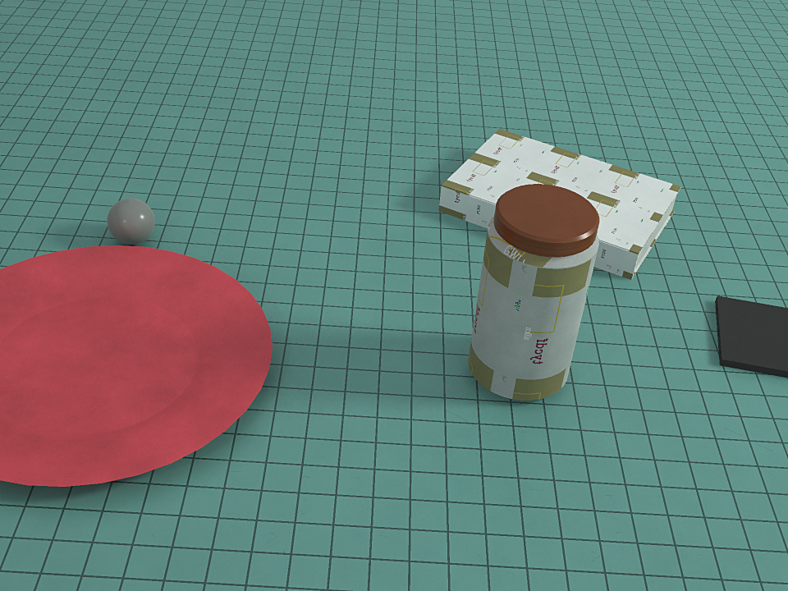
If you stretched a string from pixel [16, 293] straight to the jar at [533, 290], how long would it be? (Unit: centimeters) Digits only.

40.5

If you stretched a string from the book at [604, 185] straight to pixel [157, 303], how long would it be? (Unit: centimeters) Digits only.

42.4

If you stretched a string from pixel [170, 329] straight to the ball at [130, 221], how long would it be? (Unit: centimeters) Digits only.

11.8

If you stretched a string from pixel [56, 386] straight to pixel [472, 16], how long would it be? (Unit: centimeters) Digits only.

79.7

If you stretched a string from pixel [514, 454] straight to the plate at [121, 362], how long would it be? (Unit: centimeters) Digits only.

29.5

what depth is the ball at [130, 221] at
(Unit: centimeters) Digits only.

83.2

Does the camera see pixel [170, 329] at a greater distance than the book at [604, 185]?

no

